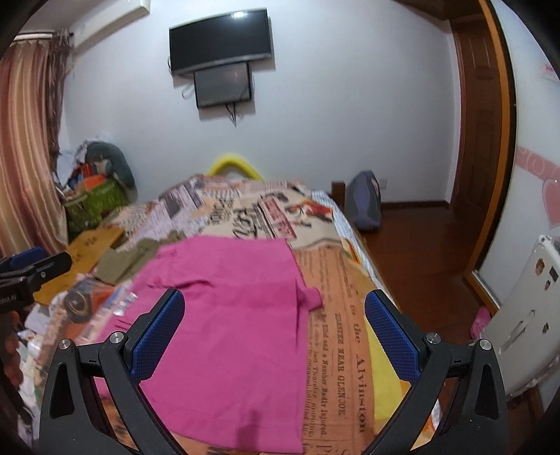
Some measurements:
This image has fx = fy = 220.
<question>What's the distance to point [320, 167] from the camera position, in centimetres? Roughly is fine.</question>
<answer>163 cm</answer>
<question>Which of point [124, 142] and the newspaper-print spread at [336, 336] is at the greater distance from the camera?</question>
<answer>Point [124, 142]</answer>
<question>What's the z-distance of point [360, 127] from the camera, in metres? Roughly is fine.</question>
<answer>1.46 m</answer>
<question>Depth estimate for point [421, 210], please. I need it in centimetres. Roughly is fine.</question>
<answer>176 cm</answer>
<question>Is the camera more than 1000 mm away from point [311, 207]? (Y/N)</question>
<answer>N</answer>
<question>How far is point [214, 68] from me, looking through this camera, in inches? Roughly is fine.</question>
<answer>45 in</answer>
